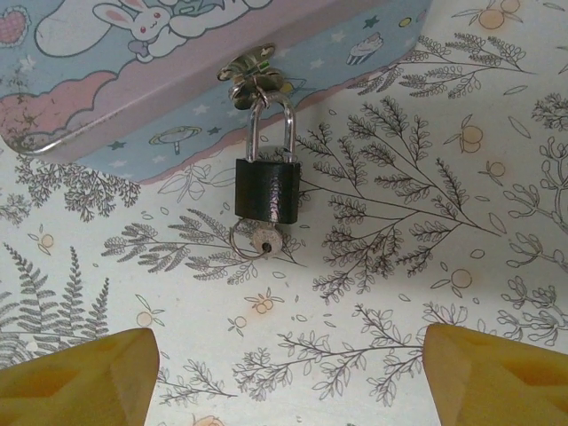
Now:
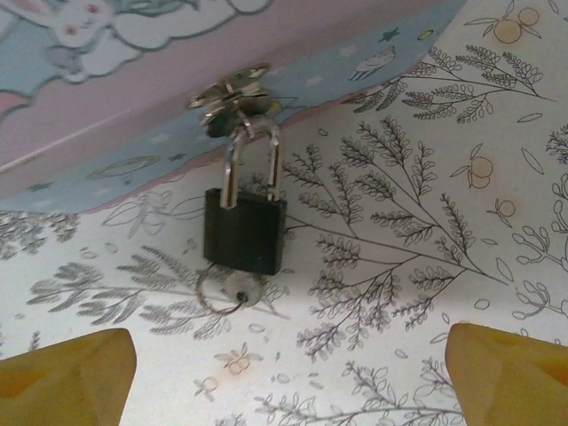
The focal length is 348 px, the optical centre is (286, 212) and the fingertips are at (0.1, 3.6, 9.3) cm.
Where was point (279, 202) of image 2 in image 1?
[293, 163]
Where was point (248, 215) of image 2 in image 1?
[267, 171]
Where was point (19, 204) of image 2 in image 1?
[102, 160]
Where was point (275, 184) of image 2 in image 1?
[290, 148]
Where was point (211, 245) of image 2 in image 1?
[240, 201]
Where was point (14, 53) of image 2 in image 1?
[108, 47]
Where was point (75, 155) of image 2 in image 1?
[144, 115]
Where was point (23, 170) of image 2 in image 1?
[108, 125]
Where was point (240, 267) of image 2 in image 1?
[263, 218]
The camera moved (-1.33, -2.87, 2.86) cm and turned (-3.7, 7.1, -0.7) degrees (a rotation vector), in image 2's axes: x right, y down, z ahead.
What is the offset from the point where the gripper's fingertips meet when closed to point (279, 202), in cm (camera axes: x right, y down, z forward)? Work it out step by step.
In image 1: (293, 163)
Lens distortion: small
Without the rotation = (293, 163) rotated by (3.7, -7.1, 0.7) degrees = (250, 139)
Parallax in y = 139 - 202 = -63 px
Pixels from centre = 139 - 212 = -73 px
Depth = (focal length * move down - pixels from centre * move ahead) / parallax = (348 * (-2.87) - (-73) * 2.86) / (-63) = (-998.76 - (-208.78)) / (-63) = -789.98 / (-63) = 12.5 cm
Right of the camera = (x - centre x) * depth / focal length = (279 - 286) * 12.5 / 348 = -0.3 cm
Down from the camera = (y - centre y) * depth / focal length = (202 - 212) * 12.5 / 348 = -0.4 cm
From the fingertips = (right, down, depth) - fingertips = (-0.3, -0.4, 12.5) - (0.1, 3.6, 9.3) = (-0.4, -4.0, 3.2) cm
Between the fingers? no
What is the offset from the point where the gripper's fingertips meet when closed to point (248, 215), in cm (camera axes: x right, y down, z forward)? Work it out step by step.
In image 1: (267, 171)
Lens distortion: small
Without the rotation = (267, 171) rotated by (3.7, -7.1, 0.7) degrees = (223, 147)
Parallax in y = 147 - 215 = -68 px
Pixels from centre = 147 - 212 = -65 px
Depth = (focal length * move down - pixels from centre * move ahead) / parallax = (348 * (-2.87) - (-65) * 2.86) / (-68) = (-998.76 - (-185.9)) / (-68) = -812.86 / (-68) = 12.0 cm
Right of the camera = (x - centre x) * depth / focal length = (248 - 286) * 12.0 / 348 = -1.3 cm
Down from the camera = (y - centre y) * depth / focal length = (215 - 212) * 12.0 / 348 = 0.1 cm
From the fingertips = (right, down, depth) - fingertips = (-1.3, 0.1, 12.0) - (0.1, 3.6, 9.3) = (-1.4, -3.5, 2.7) cm
Between the fingers? no
